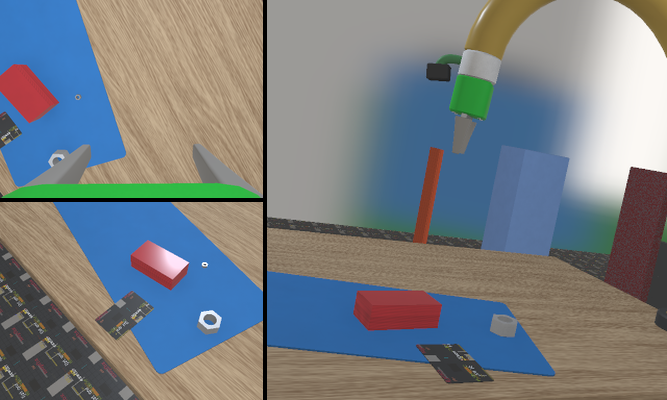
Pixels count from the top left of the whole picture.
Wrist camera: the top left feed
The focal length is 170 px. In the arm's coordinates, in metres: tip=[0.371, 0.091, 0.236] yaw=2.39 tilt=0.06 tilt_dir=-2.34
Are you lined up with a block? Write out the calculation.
Block: pixel (25, 92)
Going straight down, the gripper lands at: (146, 97)
Error right in the image: about -0.205 m
Error up in the image: about 0.015 m
Image right, in the arm's axes = (cos(yaw), sin(yaw)) = (cos(2.39), sin(2.39)) = (-0.731, 0.683)
Image up, in the arm's axes = (-sin(yaw), cos(yaw)) = (-0.683, -0.731)
Move = error right * image right + error up * image up = -0.205 * (-0.731, 0.683) + 0.015 * (-0.683, -0.731) = (0.140, -0.151) m
New position = tip + move = (0.371, 0.091) + (0.140, -0.151) = (0.511, -0.060) m
Length of the move = sqrt(0.140^2 + (-0.151)^2) = 0.206 m
Lined up (within 0.02 m)? 0.206 >= 0.02, so no
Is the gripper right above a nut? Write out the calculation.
Nut: pixel (79, 97)
Going straight down, the gripper lands at: (146, 97)
Error right in the image: about -0.124 m
Error up in the image: about 0.002 m
Image right, in the arm's axes = (cos(yaw), sin(yaw)) = (cos(2.39), sin(2.39)) = (-0.731, 0.683)
Image up, in the arm's axes = (-sin(yaw), cos(yaw)) = (-0.683, -0.731)
Move = error right * image right + error up * image up = -0.124 * (-0.731, 0.683) + 0.002 * (-0.683, -0.731) = (0.089, -0.086) m
New position = tip + move = (0.371, 0.091) + (0.089, -0.086) = (0.460, 0.005) m
Length of the move = sqrt(0.089^2 + (-0.086)^2) = 0.124 m
Lined up (within 0.02 m)? 0.124 >= 0.02, so no
